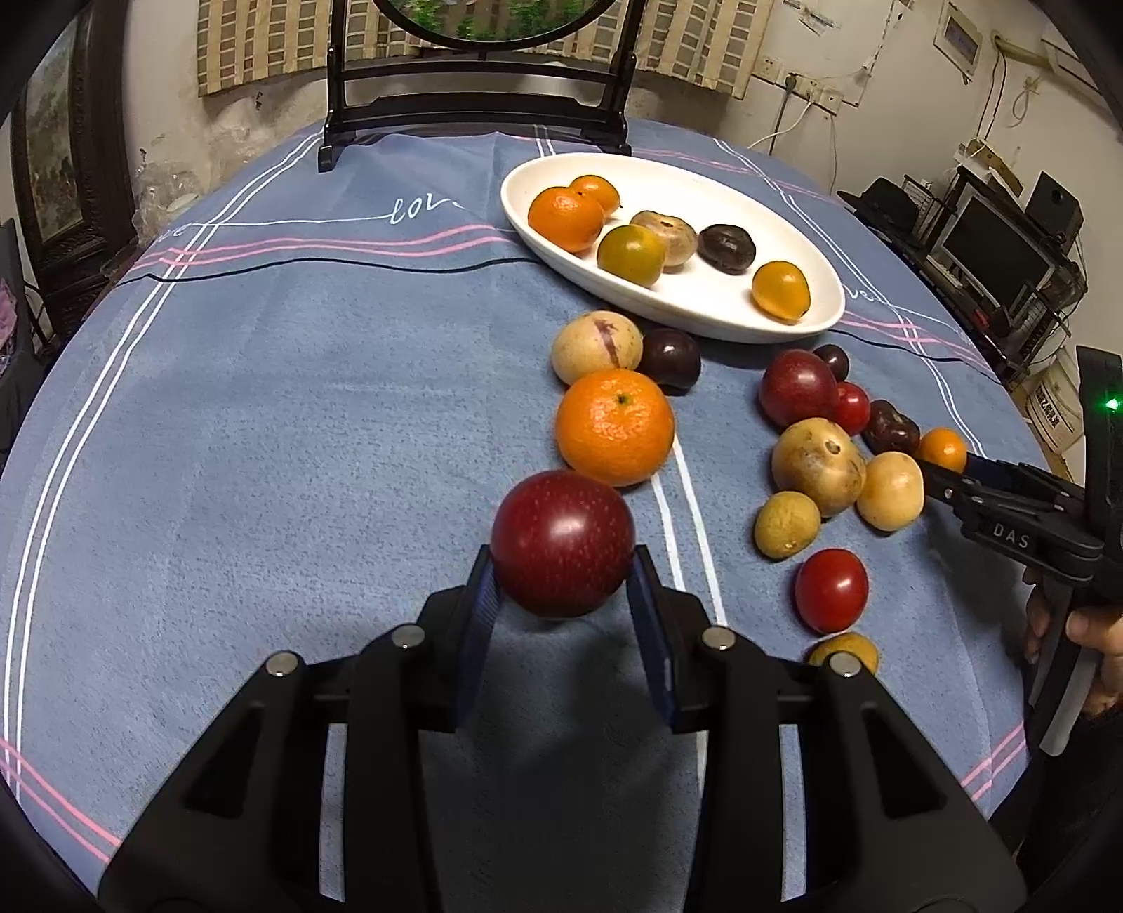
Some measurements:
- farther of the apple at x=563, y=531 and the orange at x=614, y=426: the orange
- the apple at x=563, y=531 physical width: 3.6 centimetres
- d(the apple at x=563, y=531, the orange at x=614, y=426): 5.7 centimetres
